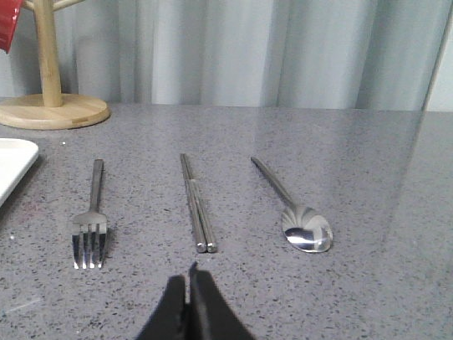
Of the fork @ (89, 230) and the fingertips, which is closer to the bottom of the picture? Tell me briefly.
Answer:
The fingertips are nearer the bottom of the picture than the fork @ (89, 230).
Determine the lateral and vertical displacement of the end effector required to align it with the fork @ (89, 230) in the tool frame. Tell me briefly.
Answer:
It's 7 cm to the left and 6 cm down.
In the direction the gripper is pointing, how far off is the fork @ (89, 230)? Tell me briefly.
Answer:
16 cm more.
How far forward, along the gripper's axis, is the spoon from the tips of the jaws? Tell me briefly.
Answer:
Around 18 cm to go.
